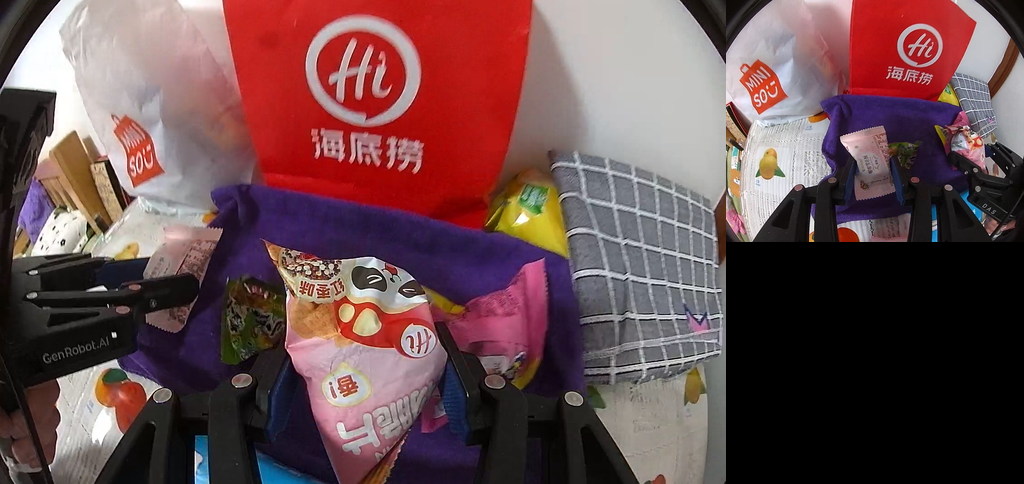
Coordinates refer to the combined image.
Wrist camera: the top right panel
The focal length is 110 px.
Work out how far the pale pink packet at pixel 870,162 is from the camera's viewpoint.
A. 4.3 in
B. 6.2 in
A
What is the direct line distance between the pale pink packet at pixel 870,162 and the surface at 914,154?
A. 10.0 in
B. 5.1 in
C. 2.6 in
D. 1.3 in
C
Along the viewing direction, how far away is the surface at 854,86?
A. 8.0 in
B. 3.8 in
A
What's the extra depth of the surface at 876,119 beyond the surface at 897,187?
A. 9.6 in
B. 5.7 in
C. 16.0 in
B
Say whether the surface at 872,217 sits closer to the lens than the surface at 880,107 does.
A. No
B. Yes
B
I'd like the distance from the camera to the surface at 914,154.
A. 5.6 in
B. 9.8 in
A
